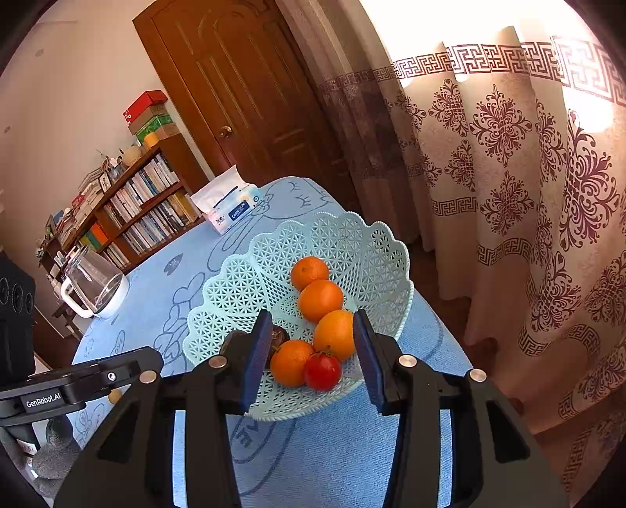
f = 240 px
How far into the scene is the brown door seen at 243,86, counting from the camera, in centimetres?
104.8 cm.

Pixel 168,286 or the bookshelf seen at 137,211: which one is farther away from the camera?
The bookshelf seen at 137,211.

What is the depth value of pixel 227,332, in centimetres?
23.7 cm.

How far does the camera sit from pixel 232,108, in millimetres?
1123 mm.

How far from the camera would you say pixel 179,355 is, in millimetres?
266 mm.

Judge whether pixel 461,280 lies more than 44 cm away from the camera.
Yep.

